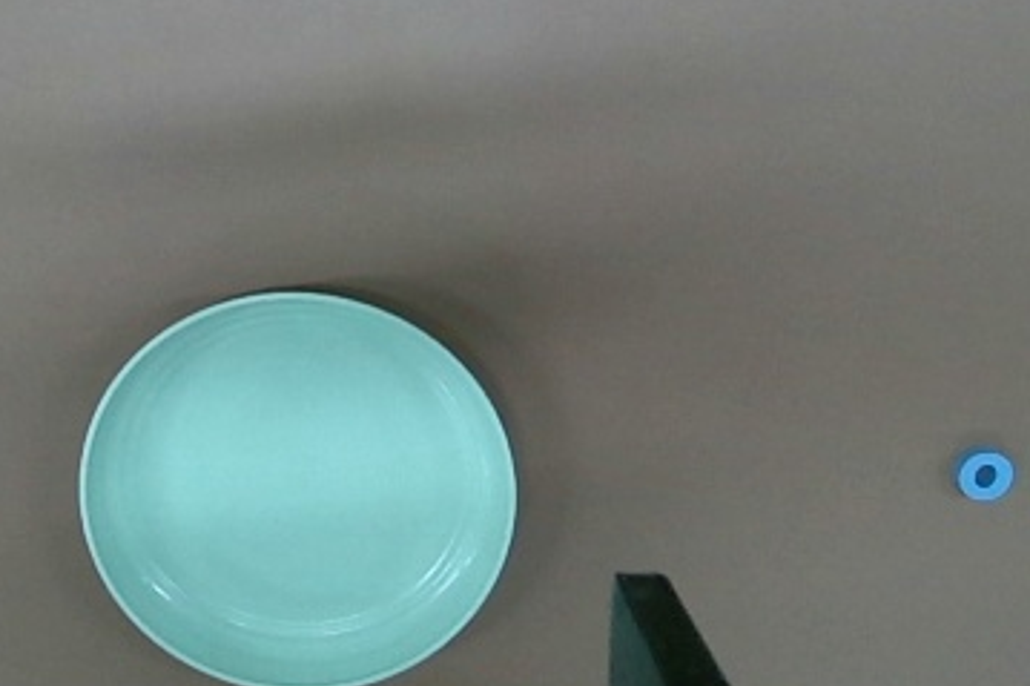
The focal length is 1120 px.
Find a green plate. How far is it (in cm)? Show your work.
Location: (299, 495)
Opposite edges: (81, 493), (515, 493)
Apparent size = 515 − 81 = 434 px
Actual size ≈ 20.0 cm
Depth = focal length × actual size ÷ apparent size = 1120 × 20.0 ÷ 434 = 51.6 cm
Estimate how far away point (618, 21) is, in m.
0.48
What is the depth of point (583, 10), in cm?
48.4
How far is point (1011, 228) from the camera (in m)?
0.50
